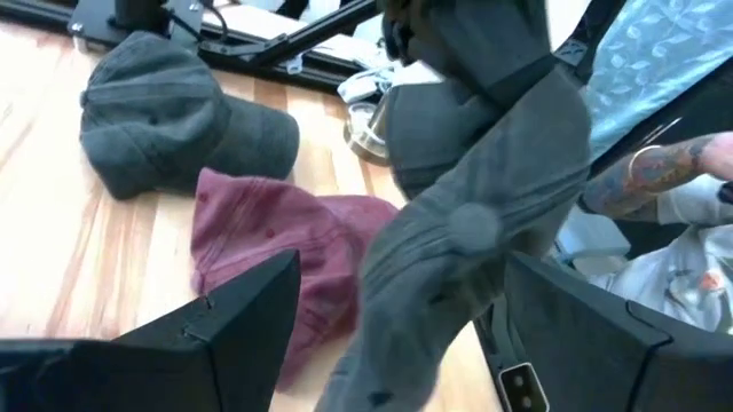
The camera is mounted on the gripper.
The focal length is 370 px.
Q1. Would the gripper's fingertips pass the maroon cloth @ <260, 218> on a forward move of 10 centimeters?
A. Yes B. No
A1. B.

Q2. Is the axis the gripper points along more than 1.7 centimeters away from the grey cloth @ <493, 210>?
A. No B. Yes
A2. B.

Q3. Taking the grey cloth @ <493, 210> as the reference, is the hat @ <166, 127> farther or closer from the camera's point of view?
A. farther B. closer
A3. A.

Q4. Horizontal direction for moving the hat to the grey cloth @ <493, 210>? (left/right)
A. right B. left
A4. A.

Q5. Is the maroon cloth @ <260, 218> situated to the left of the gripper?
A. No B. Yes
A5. B.

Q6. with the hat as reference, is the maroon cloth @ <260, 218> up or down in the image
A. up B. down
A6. B.

